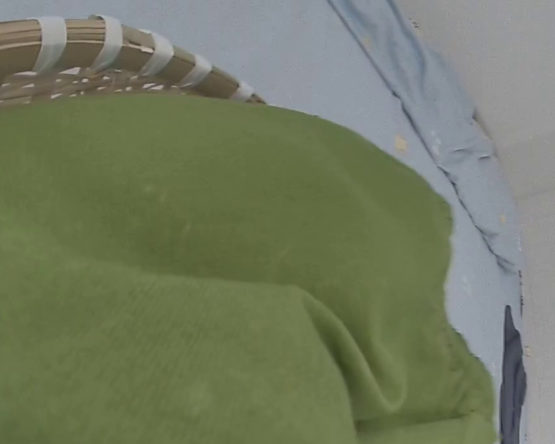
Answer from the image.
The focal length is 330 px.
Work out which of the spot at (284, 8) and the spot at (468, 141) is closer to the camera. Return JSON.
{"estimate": "spot at (284, 8)"}

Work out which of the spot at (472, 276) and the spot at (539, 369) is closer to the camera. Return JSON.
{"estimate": "spot at (472, 276)"}

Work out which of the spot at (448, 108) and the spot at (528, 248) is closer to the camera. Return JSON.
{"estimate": "spot at (448, 108)"}

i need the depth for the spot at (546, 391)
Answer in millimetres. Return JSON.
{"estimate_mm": 850}

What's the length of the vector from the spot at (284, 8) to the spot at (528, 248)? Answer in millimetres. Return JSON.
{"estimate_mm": 1393}

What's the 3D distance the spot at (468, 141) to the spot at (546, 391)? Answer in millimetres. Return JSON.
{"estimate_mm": 912}

